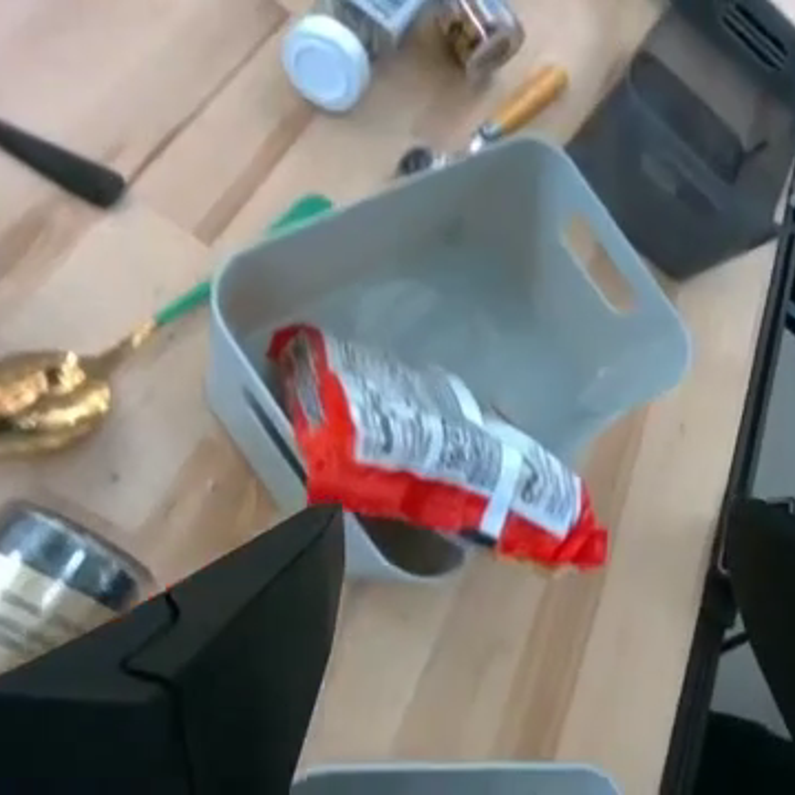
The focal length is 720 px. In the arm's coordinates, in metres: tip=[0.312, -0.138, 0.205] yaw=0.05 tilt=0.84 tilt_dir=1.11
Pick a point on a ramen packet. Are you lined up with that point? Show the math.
Ramen packet: pixel (414, 456)
Where the gripper would land if lowered vertically: (243, 618)
Gap right in the picture: about 0.026 m
Gap up in the picture: about 0.045 m
Picture right, in the arm's axes = (cos(yaw), sin(yaw)) = (cos(0.05), sin(0.05)) = (0.999, 0.050)
Picture up, in the arm's axes = (-sin(yaw), cos(yaw)) = (-0.050, 0.999)
Move = gap right * picture right + gap up * picture up = 0.026 * (0.999, 0.050) + 0.045 * (-0.050, 0.999) = (0.024, 0.046) m
New position = tip + move = (0.312, -0.138) + (0.024, 0.046) = (0.336, -0.092) m
Length of the move = sqrt(0.024^2 + 0.046^2) = 0.052 m
Lined up (within 0.02 m)? 0.052 >= 0.02, so no
